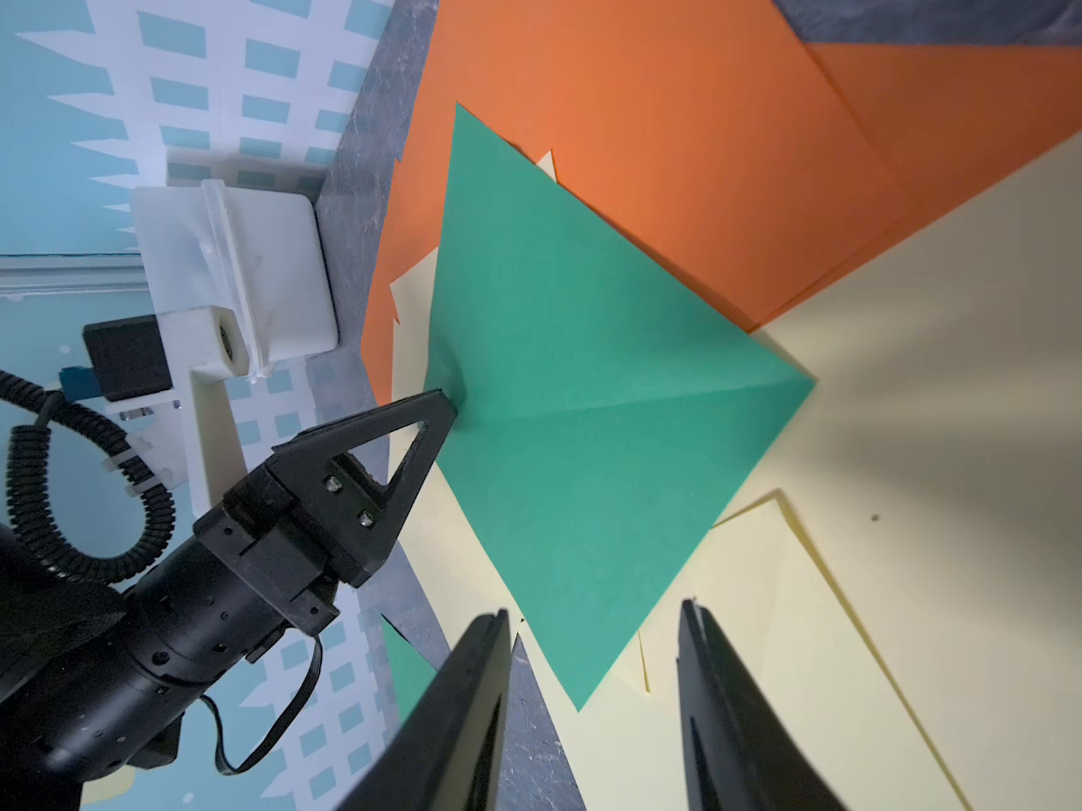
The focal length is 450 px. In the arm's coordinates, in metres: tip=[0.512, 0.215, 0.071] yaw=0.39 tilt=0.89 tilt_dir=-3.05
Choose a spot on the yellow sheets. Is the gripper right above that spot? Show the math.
Yellow sheets: at (1000, 422)
Going straight down, the gripper lands at: (738, 553)
Offset right in the image: about 0.049 m
Offset up in the image: about 0.048 m
Image right, in the arm's axes = (cos(yaw), sin(yaw)) = (cos(0.39), sin(0.39)) = (0.925, 0.380)
Image up, in the arm's axes = (-sin(yaw), cos(yaw)) = (-0.380, 0.925)
Move = offset right * image right + offset up * image up = 0.049 * (0.925, 0.380) + 0.048 * (-0.380, 0.925) = (0.027, 0.063) m
Goal = tip + move = (0.512, 0.215) + (0.027, 0.063) = (0.539, 0.278) m
Distance to move = sqrt(0.027^2 + 0.063^2) = 0.069 m
Lined up (within 0.02 m)? 0.069 >= 0.02, so no
